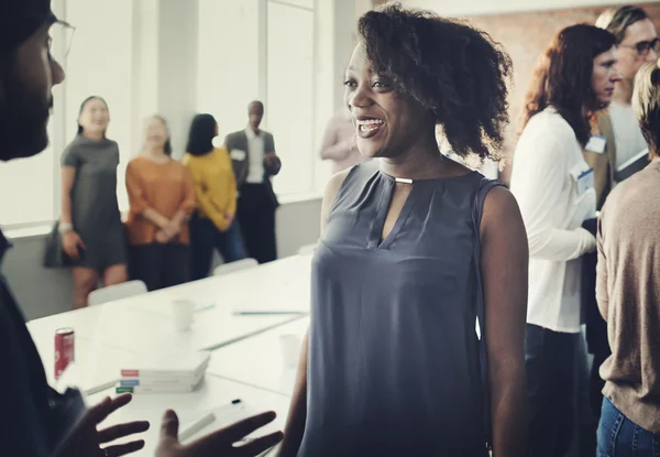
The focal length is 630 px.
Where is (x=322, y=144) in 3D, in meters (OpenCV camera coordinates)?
(-0.05, -0.54, 4.09)

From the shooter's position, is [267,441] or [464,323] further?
[464,323]

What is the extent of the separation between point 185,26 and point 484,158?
2830 millimetres

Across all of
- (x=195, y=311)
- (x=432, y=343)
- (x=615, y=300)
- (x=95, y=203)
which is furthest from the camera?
(x=95, y=203)

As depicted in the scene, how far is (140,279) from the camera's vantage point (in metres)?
3.72

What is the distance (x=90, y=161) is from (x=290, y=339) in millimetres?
2123

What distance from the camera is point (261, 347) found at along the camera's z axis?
7.65 feet

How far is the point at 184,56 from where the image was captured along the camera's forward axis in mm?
3867

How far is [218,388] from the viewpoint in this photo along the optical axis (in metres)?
1.91

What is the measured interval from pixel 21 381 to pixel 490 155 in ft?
3.74

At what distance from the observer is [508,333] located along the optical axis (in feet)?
4.02

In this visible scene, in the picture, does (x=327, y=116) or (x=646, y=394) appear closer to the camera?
(x=646, y=394)

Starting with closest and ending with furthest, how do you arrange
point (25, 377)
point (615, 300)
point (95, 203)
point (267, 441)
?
point (25, 377) < point (267, 441) < point (615, 300) < point (95, 203)

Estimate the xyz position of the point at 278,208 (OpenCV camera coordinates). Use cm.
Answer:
(-30, -12, 373)

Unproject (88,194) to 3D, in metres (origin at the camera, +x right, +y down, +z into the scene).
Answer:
(-1.37, -0.19, 3.60)

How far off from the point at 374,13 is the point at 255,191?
238cm

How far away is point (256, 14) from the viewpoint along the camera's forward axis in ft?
13.5

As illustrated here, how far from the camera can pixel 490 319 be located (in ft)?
4.04

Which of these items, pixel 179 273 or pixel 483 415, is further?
pixel 179 273

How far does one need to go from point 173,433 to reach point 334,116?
334cm

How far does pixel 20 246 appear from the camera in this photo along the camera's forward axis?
3594 millimetres

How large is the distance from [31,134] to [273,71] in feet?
11.7

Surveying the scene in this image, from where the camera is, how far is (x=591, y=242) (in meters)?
1.98
